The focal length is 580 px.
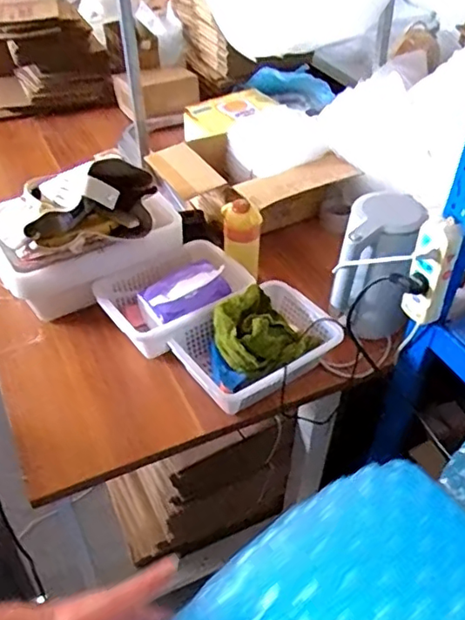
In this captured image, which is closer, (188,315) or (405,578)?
(405,578)

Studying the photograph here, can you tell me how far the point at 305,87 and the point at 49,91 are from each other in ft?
2.62

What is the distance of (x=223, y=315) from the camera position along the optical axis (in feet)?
3.23

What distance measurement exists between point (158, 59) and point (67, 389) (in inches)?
49.71

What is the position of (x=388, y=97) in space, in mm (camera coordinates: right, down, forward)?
(347, -471, 1315)

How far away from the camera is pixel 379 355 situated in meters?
1.12

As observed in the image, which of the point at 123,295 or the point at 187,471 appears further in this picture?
the point at 187,471

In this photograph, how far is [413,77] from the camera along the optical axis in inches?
56.55

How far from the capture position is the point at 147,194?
111.6 centimetres

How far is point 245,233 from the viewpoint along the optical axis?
1.12 metres

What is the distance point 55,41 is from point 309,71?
76.3cm

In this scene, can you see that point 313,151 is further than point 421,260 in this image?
Yes

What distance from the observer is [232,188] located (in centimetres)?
124.0

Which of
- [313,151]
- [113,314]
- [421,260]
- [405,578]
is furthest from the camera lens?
[313,151]

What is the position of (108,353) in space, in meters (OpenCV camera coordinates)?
(-0.235, 0.082, 1.092)

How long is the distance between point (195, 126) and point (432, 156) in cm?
64.5

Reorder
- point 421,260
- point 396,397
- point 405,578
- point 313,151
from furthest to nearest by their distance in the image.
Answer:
point 313,151
point 396,397
point 421,260
point 405,578

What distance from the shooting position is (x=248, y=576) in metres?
0.52

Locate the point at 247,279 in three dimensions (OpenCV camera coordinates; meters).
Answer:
(0.027, -0.054, 1.052)

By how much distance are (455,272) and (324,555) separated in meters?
0.52

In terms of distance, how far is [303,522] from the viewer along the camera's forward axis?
54.8 cm

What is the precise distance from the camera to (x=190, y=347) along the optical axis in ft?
3.41

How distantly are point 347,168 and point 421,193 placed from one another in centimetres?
17.8
